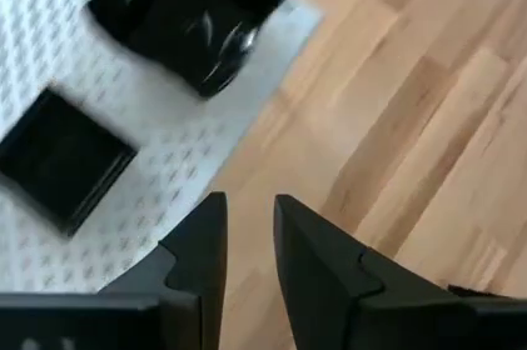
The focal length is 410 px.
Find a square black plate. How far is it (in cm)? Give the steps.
Pixel: (60, 159)
Endpoints: (15, 126), (103, 194)
Size in pixels = sqrt((103 - 15)^2 + (194 - 126)^2) = 111 px
Real size: about 6.1 cm
Depth = focal length * real size / size in pixels = 410 * 6.1 / 111 = 22.5 cm
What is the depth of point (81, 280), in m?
0.230
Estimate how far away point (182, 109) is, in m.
0.251
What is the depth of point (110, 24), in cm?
22.4
